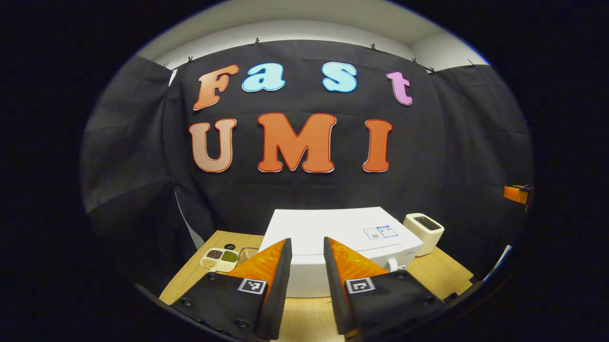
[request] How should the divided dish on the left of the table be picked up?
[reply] Keep it level and grip it by the rim.
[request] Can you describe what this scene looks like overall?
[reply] A two-fingered gripper with orange and black jaws points toward a wooden table set in front of black cloth. A big white box-like object sits on the table, with a few smaller items on either side of it. Colorful letters hang on the cloth behind.
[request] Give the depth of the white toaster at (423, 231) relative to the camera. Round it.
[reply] Roughly 45 centimeters from the viewpoint.
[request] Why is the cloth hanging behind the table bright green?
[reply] The cloth behind the table is actually black, not green.
